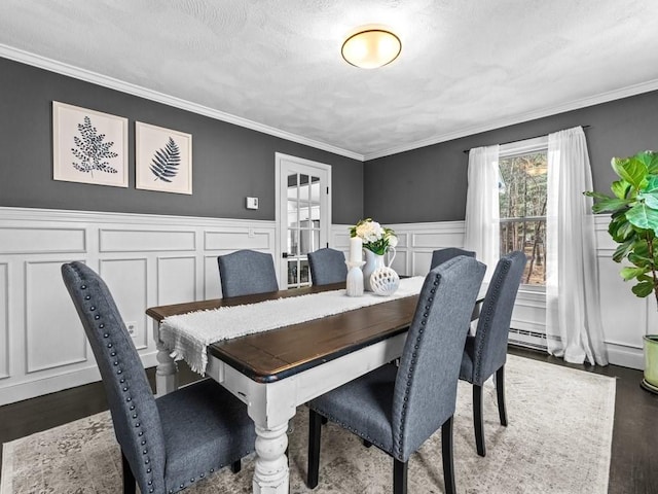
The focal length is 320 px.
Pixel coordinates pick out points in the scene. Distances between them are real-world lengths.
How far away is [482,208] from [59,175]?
3.92 meters

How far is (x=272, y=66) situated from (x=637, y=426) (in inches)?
131

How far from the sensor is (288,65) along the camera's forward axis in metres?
2.40

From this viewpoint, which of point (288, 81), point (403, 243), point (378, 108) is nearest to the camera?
point (288, 81)

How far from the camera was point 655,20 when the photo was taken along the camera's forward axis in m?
1.91

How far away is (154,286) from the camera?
9.44 feet

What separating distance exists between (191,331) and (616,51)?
126 inches

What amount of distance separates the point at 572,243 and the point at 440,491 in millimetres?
2616

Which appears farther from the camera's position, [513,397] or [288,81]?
[288,81]

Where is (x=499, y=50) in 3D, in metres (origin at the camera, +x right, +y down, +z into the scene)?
(1.16, -1.34, 2.21)

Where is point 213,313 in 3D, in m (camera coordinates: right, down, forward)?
(-0.55, 0.31, 1.54)

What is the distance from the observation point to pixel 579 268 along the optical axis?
2.98 metres

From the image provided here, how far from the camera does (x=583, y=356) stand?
9.58 feet

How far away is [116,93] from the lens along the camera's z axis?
2693 millimetres

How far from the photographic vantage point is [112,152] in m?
2.67

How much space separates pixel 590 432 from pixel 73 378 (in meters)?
3.51

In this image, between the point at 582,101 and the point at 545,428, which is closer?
the point at 545,428

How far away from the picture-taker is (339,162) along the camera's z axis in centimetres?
471

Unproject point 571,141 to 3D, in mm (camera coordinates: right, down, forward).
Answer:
(2288, -996, 3059)

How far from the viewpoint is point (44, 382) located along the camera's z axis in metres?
2.37

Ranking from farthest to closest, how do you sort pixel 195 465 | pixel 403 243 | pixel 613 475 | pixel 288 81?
pixel 403 243, pixel 288 81, pixel 613 475, pixel 195 465

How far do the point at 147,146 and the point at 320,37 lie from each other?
1.79m

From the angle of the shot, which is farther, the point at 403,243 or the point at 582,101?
the point at 403,243
